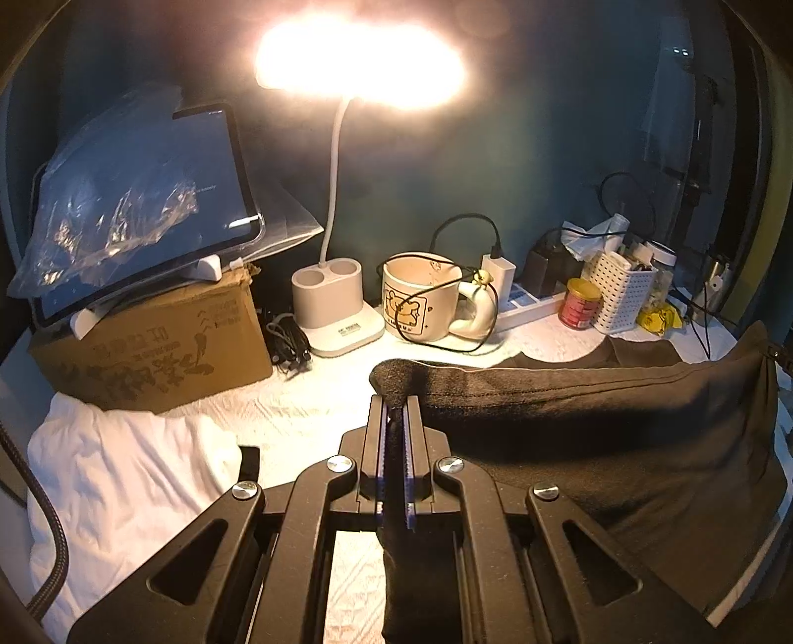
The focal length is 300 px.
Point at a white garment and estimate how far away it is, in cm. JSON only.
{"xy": [188, 463], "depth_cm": 18.5}
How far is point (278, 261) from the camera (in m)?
0.34
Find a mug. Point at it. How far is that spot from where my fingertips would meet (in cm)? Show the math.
Where the fingertips would meet: at (393, 406), depth ≈ 13.1 cm
Mug: at (425, 318), depth ≈ 35.4 cm
Forward = object depth − fingertip depth = 35.4 − 13.1 = 22.3 cm
Right of the fingertips ≈ 3.6 cm
Down from the fingertips ≈ -4.5 cm
Straight-line distance = √(forward² + right² + down²) = √(22.3² + 3.6² + (-4.5)²) = 23.0 cm
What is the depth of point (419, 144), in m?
0.28
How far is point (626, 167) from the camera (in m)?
0.32
